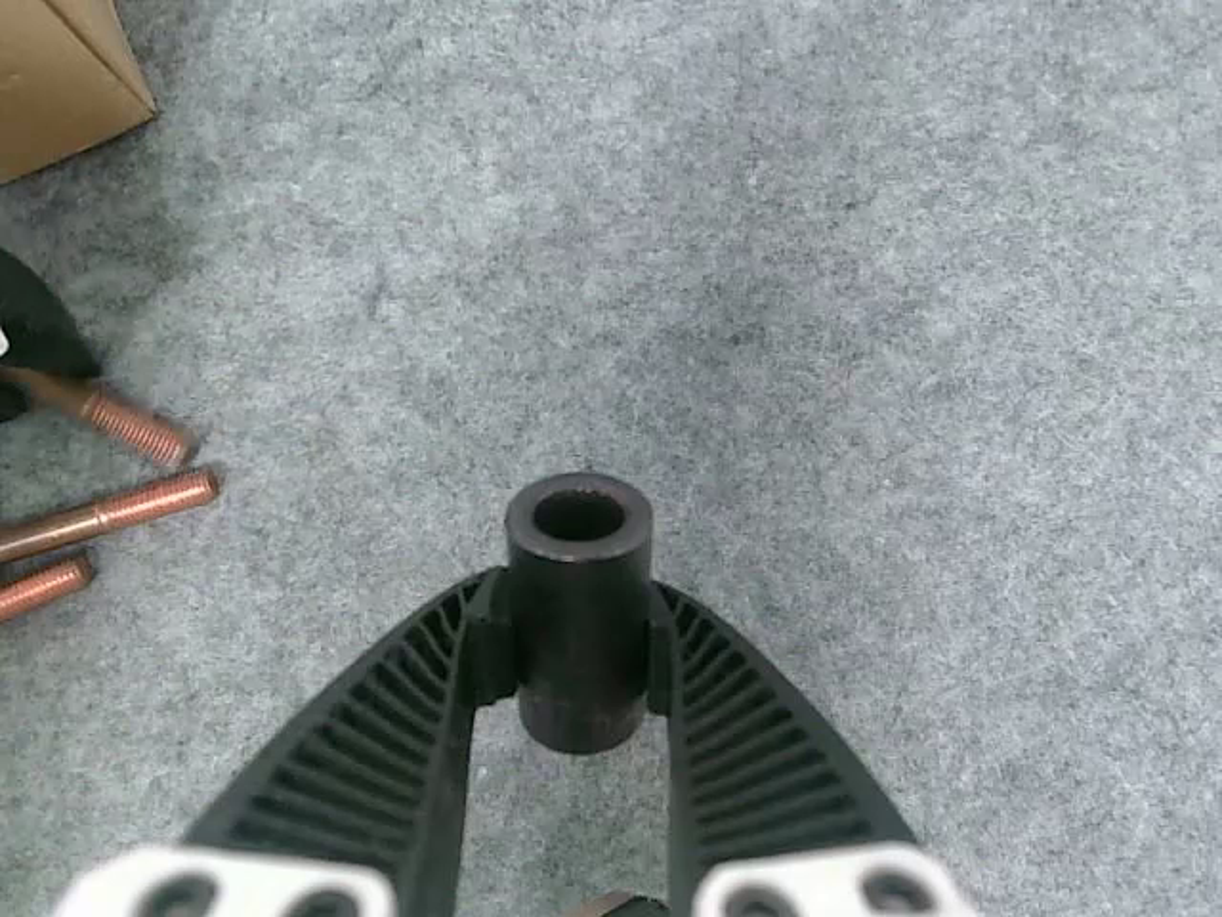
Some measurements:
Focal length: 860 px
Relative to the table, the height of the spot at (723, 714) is 14.3 cm.
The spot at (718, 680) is 13.6 cm above the table.
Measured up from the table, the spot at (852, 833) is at 16.1 cm.
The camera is 24.5 cm above the table.
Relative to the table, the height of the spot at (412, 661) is 14.3 cm.
